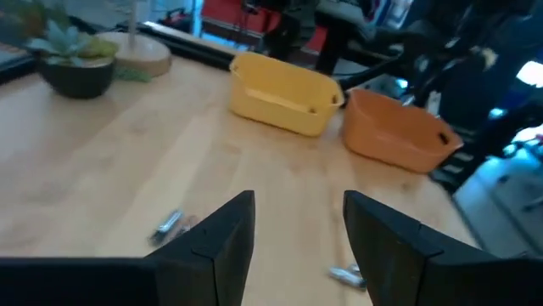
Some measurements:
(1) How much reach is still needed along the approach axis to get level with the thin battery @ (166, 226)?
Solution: Approximately 0.137 m
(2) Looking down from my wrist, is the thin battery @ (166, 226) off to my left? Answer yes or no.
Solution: Yes
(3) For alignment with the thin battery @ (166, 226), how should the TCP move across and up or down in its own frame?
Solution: Left: 0.118 m; down: 0.105 m
